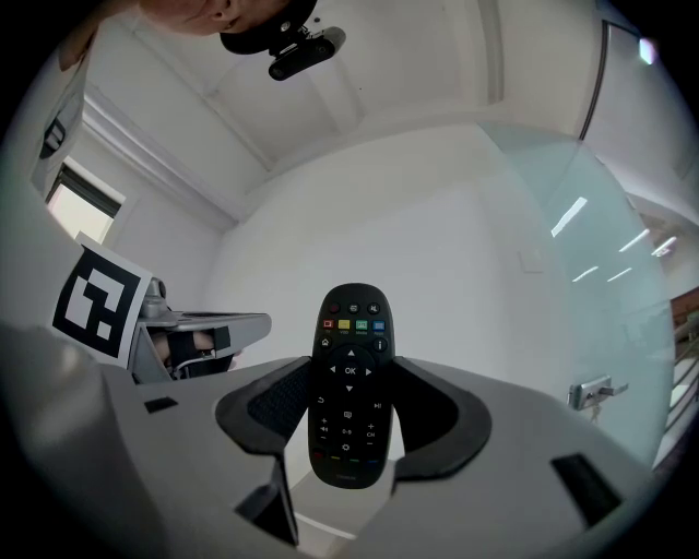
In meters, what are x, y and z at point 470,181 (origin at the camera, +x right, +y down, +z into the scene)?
(0.551, -0.447, 0.602)

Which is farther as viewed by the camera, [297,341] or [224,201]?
[224,201]

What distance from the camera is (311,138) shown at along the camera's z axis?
1660 millimetres

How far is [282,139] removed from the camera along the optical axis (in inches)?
64.18

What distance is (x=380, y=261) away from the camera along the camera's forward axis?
25.49 inches

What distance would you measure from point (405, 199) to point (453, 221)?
0.244 m

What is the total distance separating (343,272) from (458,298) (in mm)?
450

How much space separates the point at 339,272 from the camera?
27.84 inches

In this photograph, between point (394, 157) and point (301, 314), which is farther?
point (394, 157)

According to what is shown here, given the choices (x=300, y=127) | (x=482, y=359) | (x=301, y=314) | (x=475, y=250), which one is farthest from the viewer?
(x=300, y=127)

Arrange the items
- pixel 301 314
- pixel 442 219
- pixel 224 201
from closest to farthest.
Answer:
pixel 442 219 < pixel 301 314 < pixel 224 201

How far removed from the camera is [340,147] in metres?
1.437

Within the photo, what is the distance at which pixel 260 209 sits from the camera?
1.256 m

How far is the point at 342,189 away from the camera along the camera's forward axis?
90.2 cm

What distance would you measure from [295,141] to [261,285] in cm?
196.1

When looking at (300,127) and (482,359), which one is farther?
(300,127)

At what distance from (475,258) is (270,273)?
98.5cm

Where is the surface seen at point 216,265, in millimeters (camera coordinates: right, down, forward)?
(-1224, -111, 1258)

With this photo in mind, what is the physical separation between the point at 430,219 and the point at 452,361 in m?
0.535

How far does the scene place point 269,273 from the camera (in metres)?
0.893

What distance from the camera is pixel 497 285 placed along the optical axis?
0.446 m

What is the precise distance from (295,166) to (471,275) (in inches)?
78.93

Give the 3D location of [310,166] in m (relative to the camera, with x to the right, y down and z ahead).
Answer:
(-0.331, -0.916, 1.182)
